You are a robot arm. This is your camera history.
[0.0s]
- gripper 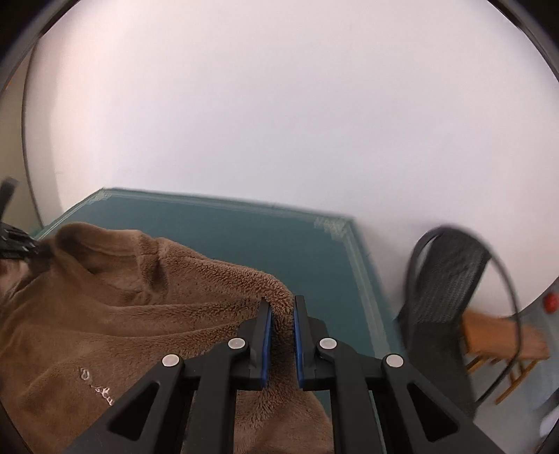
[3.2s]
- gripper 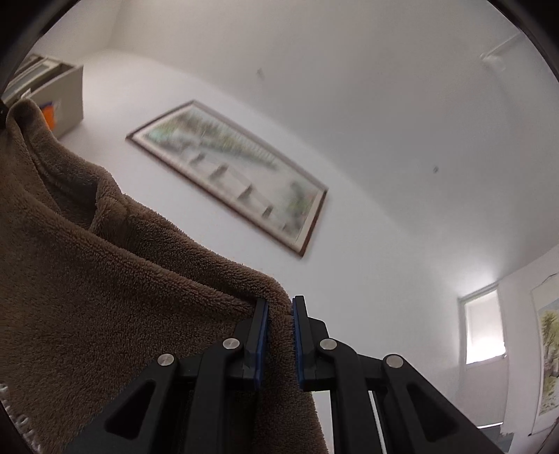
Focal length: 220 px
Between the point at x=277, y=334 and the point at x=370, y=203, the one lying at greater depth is the point at x=370, y=203.
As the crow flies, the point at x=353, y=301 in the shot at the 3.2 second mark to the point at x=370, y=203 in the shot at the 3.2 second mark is 112.3 centimeters.
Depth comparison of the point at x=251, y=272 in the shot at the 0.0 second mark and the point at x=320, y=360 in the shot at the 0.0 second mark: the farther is the point at x=251, y=272 in the shot at the 0.0 second mark.
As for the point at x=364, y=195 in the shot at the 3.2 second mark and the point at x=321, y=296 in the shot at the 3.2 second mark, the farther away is the point at x=364, y=195 in the shot at the 3.2 second mark.
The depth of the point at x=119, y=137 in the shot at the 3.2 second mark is 95.9 centimeters.
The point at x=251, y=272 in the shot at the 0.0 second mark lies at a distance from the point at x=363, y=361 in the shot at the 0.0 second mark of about 7.8 centimeters.
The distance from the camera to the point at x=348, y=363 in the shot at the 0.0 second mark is 6.5 centimeters.
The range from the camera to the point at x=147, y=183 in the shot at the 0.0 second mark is 53.1 centimeters.
